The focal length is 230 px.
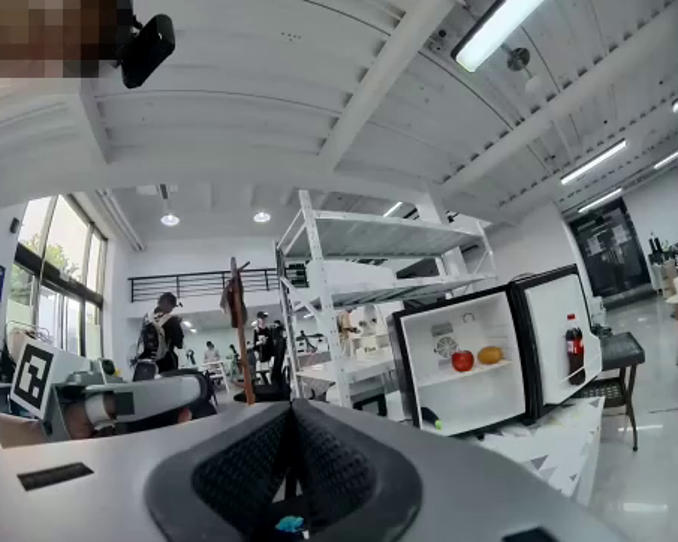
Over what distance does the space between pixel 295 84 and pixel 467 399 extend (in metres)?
2.079

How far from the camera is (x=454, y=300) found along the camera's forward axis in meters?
0.733

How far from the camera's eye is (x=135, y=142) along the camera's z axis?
1.239 m

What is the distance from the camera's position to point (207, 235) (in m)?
6.099

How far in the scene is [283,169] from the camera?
1.891m

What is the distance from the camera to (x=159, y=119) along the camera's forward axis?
46.44 inches

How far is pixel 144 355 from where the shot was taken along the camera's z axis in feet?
5.641

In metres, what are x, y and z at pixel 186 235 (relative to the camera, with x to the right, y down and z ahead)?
(-4.581, -1.158, 5.882)

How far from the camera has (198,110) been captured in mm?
1270

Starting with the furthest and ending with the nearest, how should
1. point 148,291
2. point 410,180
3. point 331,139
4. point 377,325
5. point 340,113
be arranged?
1. point 148,291
2. point 377,325
3. point 410,180
4. point 331,139
5. point 340,113

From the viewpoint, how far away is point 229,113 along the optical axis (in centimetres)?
140.4

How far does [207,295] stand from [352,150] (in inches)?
222.85

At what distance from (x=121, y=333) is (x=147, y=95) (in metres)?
6.039

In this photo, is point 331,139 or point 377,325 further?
point 377,325

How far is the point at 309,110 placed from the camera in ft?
5.291

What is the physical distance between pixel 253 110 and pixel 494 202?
4260 millimetres

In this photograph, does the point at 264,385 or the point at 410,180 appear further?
the point at 410,180

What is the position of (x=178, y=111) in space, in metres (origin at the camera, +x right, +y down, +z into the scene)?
(-1.091, -1.200, 1.207)

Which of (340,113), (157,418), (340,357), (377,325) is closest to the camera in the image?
(157,418)

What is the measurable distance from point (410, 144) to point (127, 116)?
99.91 inches

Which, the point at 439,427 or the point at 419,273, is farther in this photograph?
the point at 419,273

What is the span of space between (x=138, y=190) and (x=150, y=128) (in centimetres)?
398.7

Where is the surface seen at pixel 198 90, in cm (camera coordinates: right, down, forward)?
(-88.4, -126.6, 113.7)
